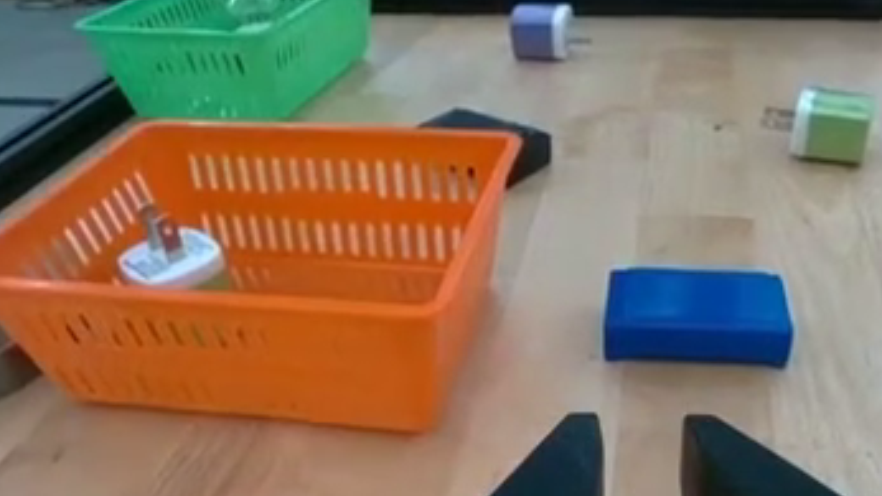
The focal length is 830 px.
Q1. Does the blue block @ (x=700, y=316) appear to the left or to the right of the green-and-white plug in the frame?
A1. left

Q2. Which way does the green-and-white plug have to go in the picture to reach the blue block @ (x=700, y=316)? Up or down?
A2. down

